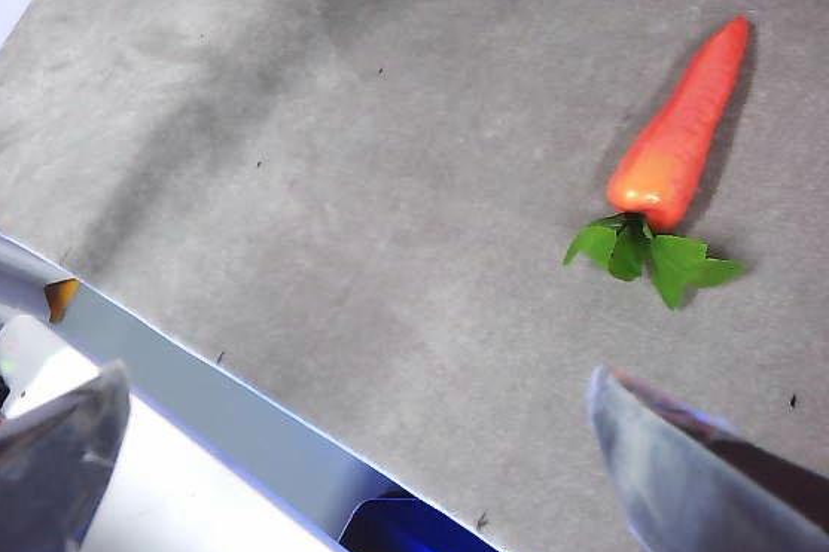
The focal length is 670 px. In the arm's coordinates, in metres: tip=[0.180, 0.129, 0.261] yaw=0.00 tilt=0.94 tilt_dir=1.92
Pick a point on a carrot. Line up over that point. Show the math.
Carrot: at (673, 148)
Where the gripper would land: (574, 531)
Gap right in the image ≈ 0.082 m
Gap up in the image ≈ 0.180 m
Image right, in the arm's axes = (cos(yaw), sin(yaw)) = (cos(0.00), sin(0.00)) = (1.000, 0.000)
Image up, in the arm's axes = (-sin(yaw), cos(yaw)) = (0.000, 1.000)
Move = gap right × image right + gap up × image up = 0.082 × (1.000, 0.000) + 0.180 × (0.000, 1.000) = (0.082, 0.180) m
Target = tip + move = (0.180, 0.129) + (0.082, 0.180) = (0.262, 0.309) m
Distance to move = √(0.082² + 0.180²) = 0.198 m
Already lined up (within 0.02 m)? 0.198 ≥ 0.02, so no
